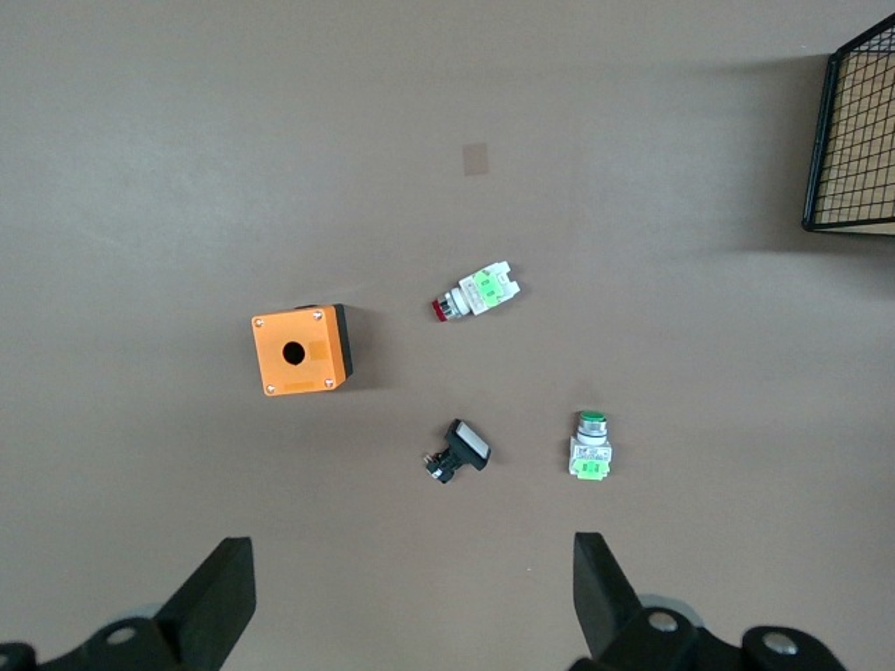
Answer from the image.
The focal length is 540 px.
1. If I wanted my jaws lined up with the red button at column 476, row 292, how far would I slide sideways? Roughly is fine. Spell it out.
Three centimetres right.
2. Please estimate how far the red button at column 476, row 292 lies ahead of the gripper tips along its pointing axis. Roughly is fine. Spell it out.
Thirty-six centimetres.
